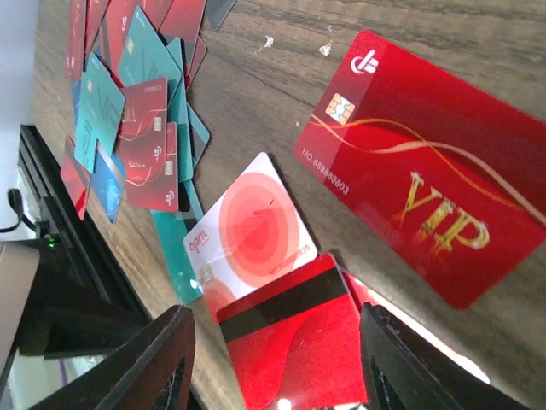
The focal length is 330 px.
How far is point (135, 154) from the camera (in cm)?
23.9
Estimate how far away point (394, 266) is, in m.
0.113
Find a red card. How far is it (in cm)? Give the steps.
Pixel: (432, 161)
Edge pixels: (390, 244), (477, 90)
Apparent size = √((477 − 390)² + (244 − 90)²) = 177 px
Physical size ≈ 5.3 cm
Distance = focal length × physical size / apparent size = 330 × 5.3 / 177 = 9.9 cm
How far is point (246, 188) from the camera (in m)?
0.161
